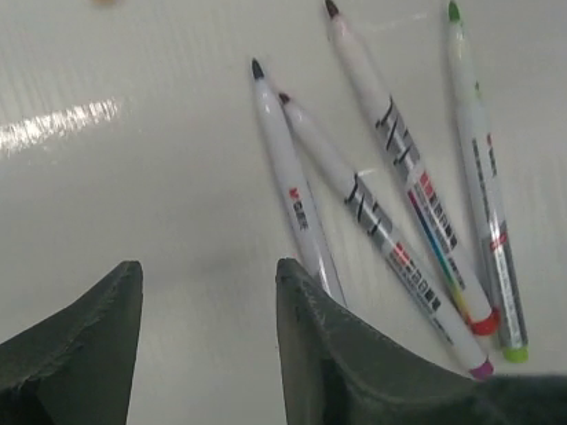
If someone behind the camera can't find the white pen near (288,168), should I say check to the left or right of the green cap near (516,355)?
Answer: left
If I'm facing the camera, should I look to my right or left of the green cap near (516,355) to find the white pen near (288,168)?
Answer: right
